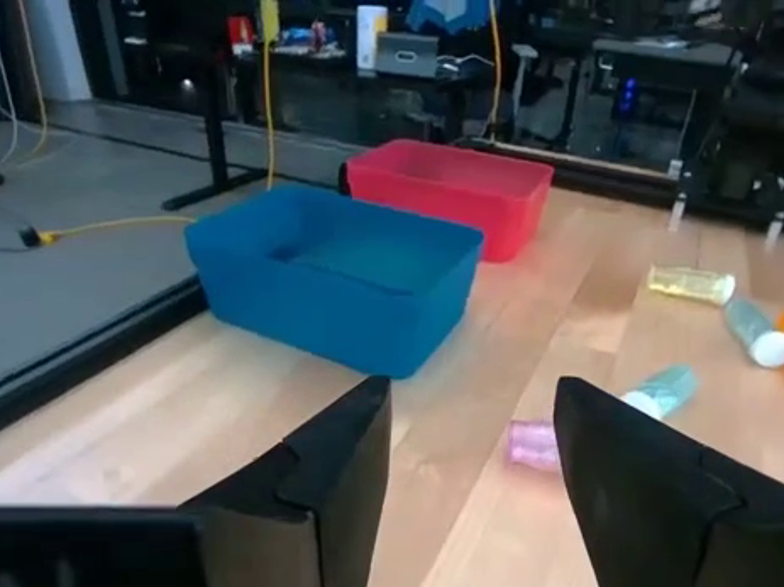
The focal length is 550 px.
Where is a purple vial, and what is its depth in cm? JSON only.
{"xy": [532, 444], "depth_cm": 29.3}
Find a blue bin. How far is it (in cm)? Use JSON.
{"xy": [336, 279], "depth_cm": 32.8}
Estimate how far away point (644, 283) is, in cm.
50.7
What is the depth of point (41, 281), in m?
2.208
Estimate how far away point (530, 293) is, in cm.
47.3
